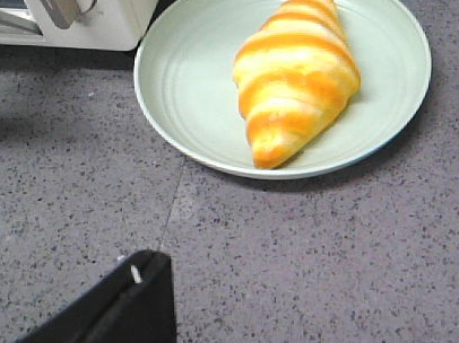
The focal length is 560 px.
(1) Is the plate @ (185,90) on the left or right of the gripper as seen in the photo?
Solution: left
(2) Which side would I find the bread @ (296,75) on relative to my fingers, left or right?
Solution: left
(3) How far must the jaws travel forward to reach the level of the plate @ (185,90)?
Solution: 0.272 m
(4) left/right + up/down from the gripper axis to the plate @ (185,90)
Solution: 0.092 m to the left, 0.035 m down
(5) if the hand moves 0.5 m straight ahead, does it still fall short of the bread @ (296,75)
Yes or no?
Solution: no
